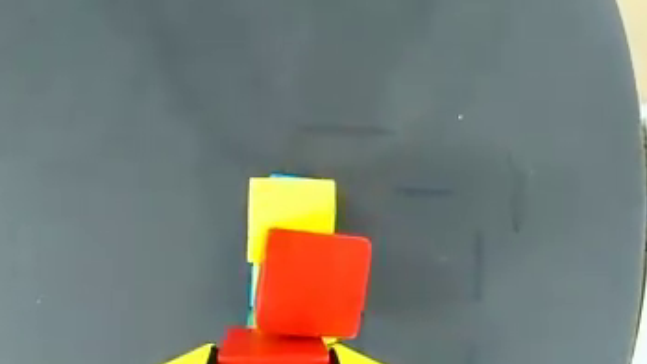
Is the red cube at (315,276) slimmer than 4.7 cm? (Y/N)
Y
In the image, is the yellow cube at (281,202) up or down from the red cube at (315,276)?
Up
